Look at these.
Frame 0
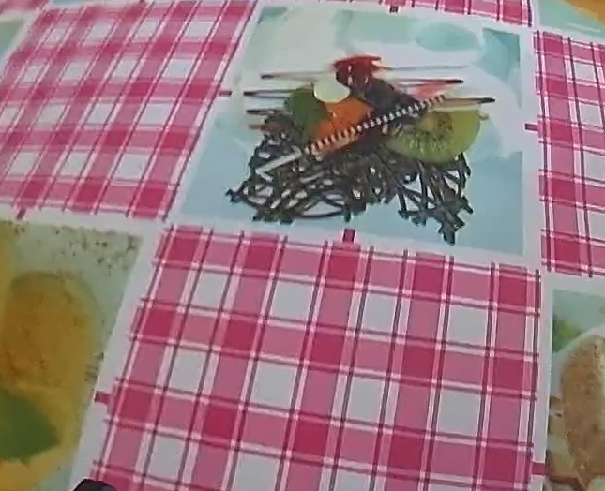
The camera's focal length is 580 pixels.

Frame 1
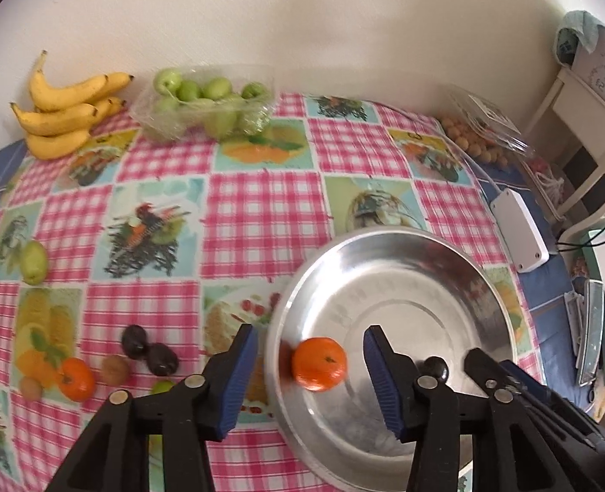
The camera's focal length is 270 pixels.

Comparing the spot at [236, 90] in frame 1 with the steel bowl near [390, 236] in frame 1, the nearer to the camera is the steel bowl near [390, 236] in frame 1.
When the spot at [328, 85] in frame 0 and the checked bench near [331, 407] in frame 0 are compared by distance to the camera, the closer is the checked bench near [331, 407] in frame 0.
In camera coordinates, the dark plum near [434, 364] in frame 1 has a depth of 18.7 cm.
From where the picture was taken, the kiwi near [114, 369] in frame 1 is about 15.2 cm away.
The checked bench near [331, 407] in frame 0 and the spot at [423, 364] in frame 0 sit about 2.9 cm from each other.
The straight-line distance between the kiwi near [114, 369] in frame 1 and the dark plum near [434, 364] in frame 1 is 25.7 cm.
